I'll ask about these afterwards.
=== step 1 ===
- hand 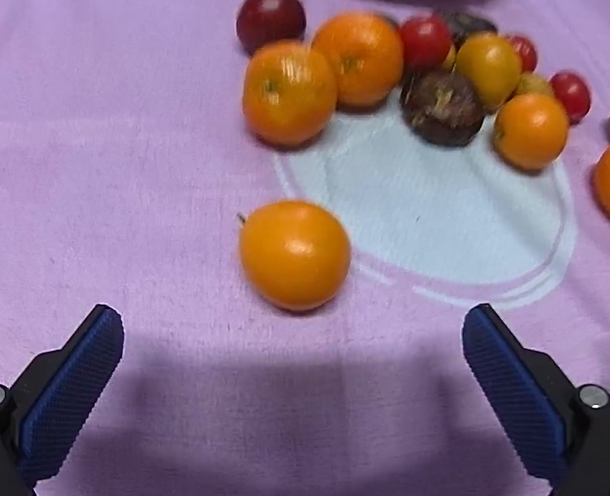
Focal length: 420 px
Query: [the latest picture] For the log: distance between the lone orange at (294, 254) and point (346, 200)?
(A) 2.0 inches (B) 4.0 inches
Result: (A)
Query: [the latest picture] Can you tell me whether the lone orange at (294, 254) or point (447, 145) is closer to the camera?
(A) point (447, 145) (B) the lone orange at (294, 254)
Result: (B)
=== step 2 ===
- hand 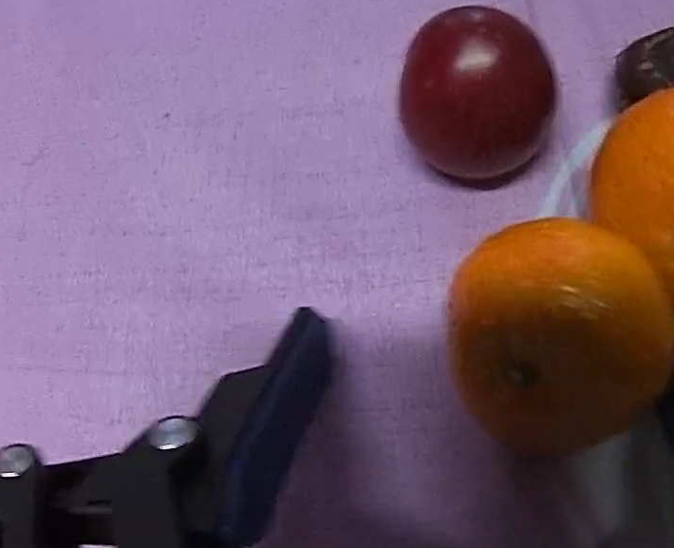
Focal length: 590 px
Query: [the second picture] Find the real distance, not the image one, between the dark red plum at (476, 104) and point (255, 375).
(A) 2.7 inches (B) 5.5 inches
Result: (A)
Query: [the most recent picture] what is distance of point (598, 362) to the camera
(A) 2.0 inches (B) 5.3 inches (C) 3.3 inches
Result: (C)
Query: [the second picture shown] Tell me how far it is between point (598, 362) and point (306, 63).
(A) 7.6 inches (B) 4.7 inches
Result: (B)
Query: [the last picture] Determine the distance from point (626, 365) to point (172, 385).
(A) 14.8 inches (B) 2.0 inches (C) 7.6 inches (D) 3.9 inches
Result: (D)
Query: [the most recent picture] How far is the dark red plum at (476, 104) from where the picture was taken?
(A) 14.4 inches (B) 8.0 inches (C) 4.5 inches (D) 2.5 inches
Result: (C)
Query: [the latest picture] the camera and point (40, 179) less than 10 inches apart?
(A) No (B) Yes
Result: (B)
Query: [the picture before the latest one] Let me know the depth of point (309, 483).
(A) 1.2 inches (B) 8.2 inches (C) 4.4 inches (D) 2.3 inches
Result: (C)
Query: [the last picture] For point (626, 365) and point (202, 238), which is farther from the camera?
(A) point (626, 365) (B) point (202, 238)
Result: (B)
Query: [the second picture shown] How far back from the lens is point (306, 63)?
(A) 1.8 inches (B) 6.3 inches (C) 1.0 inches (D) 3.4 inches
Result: (B)
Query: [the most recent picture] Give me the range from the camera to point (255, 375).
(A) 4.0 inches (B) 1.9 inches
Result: (A)
